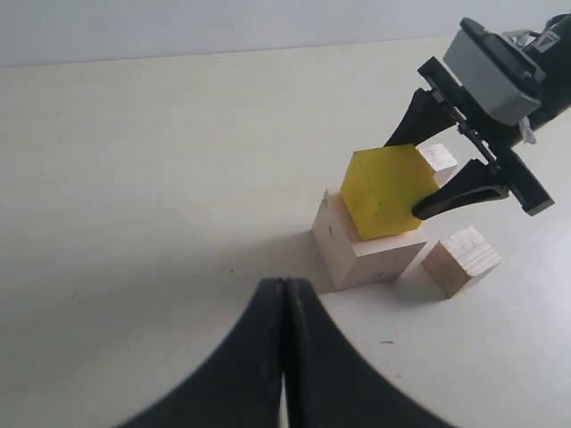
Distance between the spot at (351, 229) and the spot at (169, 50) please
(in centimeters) Roughly 41.0 centimeters.
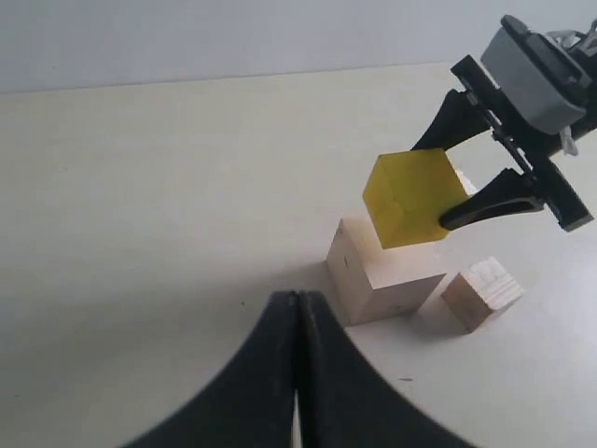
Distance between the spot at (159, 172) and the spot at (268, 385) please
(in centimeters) Roughly 51.0 centimeters.
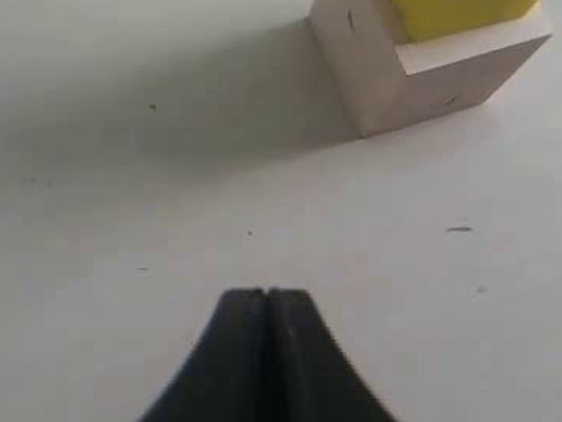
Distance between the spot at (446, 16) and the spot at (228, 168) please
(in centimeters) Roughly 13.4 centimeters.
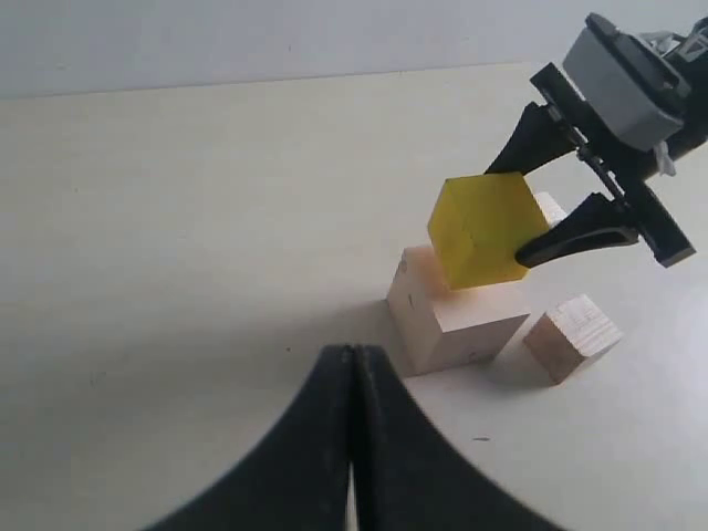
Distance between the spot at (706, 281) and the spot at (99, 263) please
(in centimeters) Roughly 60.5 centimeters.
